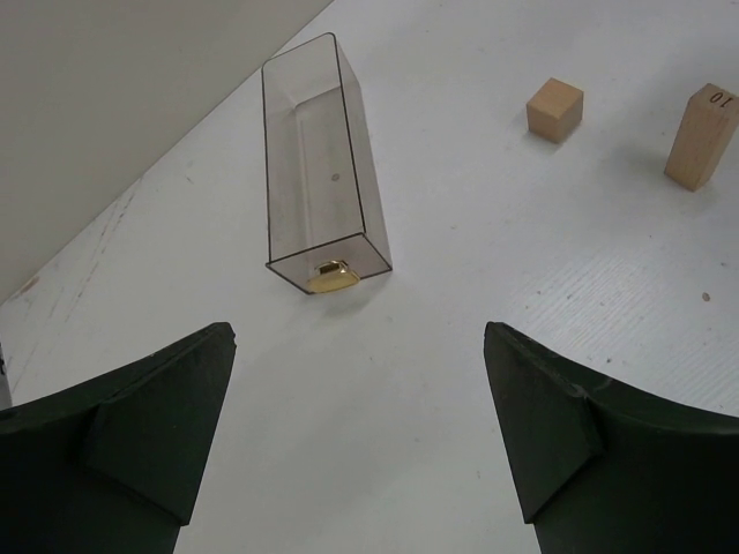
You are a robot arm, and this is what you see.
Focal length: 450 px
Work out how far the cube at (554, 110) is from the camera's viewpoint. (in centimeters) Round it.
Roughly 33 cm
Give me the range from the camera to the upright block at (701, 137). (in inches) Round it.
Roughly 10 in
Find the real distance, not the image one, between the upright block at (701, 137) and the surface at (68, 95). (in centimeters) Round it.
Roughly 53 cm
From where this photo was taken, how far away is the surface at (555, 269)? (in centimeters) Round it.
Roughly 32 cm
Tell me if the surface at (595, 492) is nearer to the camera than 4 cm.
No
